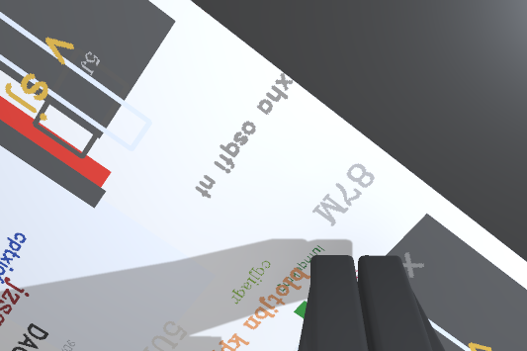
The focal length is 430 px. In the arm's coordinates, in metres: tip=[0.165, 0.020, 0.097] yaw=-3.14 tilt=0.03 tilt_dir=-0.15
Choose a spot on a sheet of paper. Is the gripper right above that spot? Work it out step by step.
Sheet of paper: at (203, 193)
Where the gripper would land: (352, 254)
Offset right in the picture ≈ -0.039 m
Offset up in the picture ≈ 0.017 m
Picture right, in the arm's axes = (cos(yaw), sin(yaw)) = (cos(-3.14), sin(-3.14)) = (-1.000, -0.002)
Picture up, in the arm's axes = (-sin(yaw), cos(yaw)) = (0.002, -1.000)
Move = offset right × picture right + offset up × picture up = -0.039 × (-1.000, -0.002) + 0.017 × (0.002, -1.000) = (0.039, -0.017) m
Target = tip + move = (0.165, 0.020) + (0.039, -0.017) = (0.204, 0.003) m
Distance to move = √(0.039² + (-0.017)²) = 0.043 m
Lined up (within 0.02 m)? 0.043 ≥ 0.02, so no
